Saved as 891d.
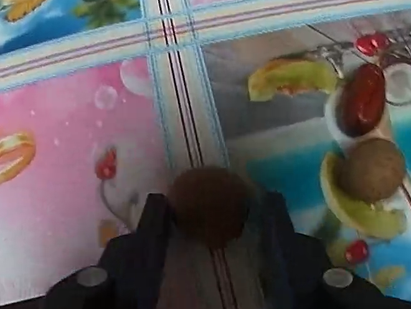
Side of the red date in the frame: right.
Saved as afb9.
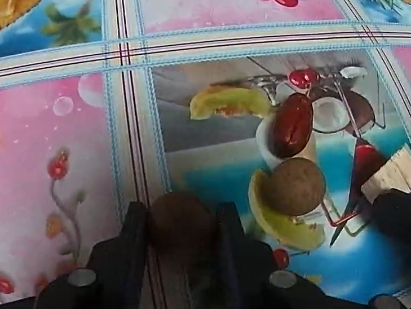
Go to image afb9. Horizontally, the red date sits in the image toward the right.
